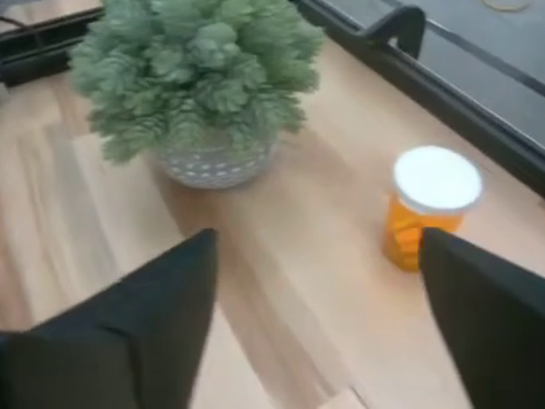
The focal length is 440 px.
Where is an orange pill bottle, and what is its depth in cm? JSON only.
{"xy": [436, 179], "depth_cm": 22.6}
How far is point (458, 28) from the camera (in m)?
2.197
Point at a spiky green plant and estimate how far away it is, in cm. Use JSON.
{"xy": [192, 58], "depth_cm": 22.4}
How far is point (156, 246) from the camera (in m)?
0.280
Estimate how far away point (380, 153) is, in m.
0.333
